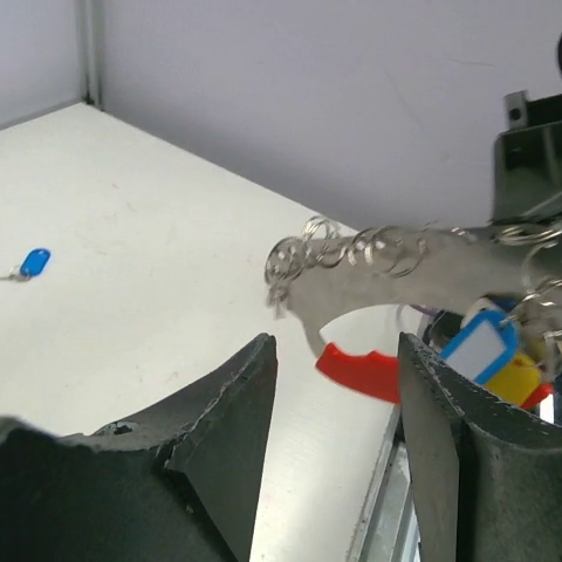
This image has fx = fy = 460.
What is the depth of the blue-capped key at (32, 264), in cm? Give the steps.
Physical size ≈ 5.0 cm
Opposite edges: (13, 280), (48, 252)
Size in pixels = √((48 − 13)² + (280 − 252)²) = 45 px
Depth = focal length × physical size / size in pixels = 460 × 5.0 / 45 = 51.1 cm
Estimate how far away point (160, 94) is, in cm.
82.4
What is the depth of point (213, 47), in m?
0.74
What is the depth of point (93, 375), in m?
0.46
